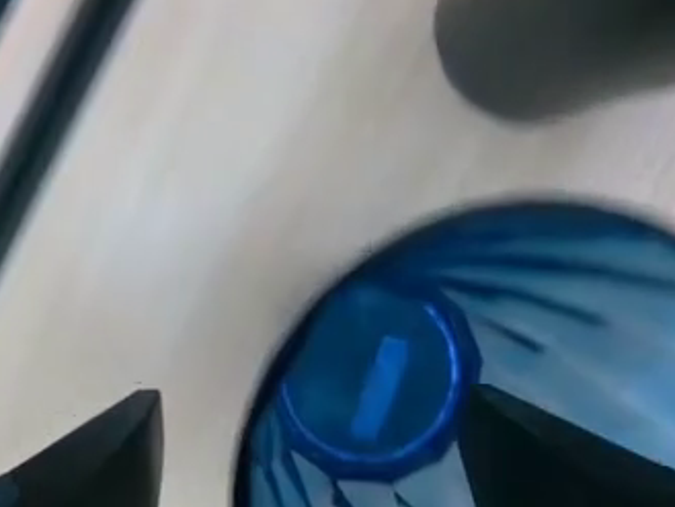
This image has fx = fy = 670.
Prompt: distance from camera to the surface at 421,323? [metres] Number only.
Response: 0.205

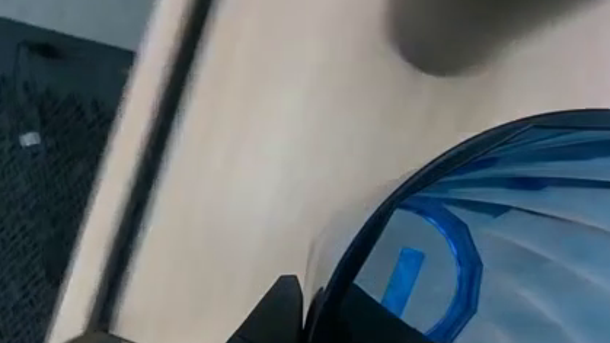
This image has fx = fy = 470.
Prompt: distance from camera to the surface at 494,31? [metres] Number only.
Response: 0.232

